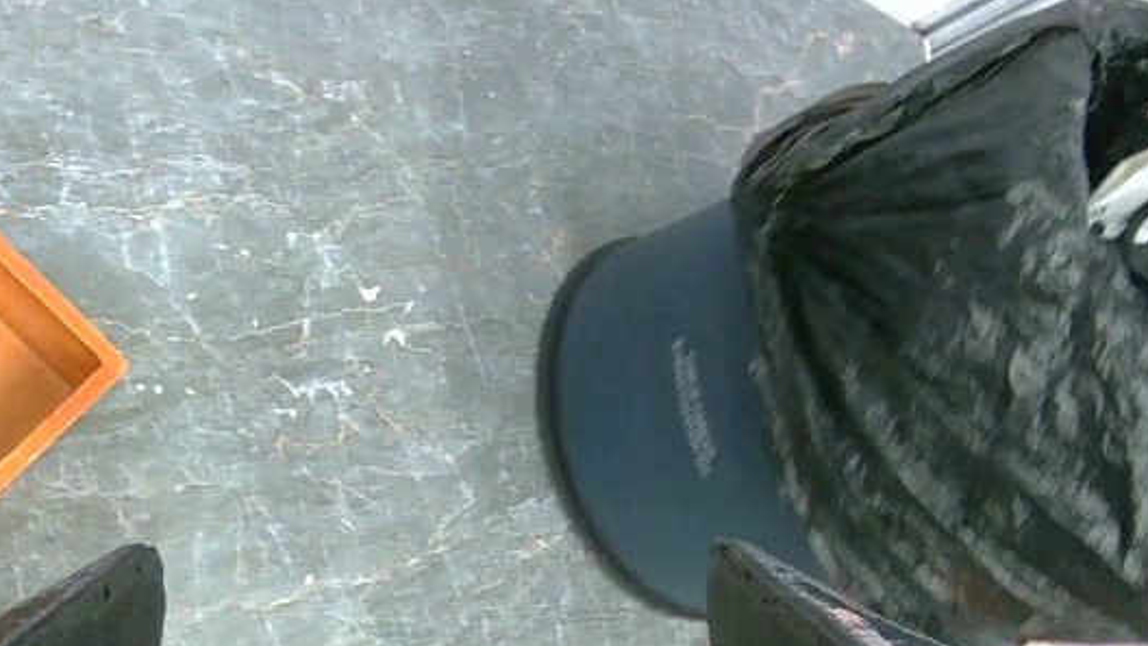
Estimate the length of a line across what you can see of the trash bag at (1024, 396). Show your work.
Actual span ~ 21.7 cm
Opposite edges: (983, 38), (1052, 641)
Span in the image = sqrt((1052 - 983)**2 + (641 - 38)**2) = 607 px
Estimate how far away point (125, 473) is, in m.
0.375
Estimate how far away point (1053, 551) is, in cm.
30.9
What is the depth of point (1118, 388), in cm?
28.6
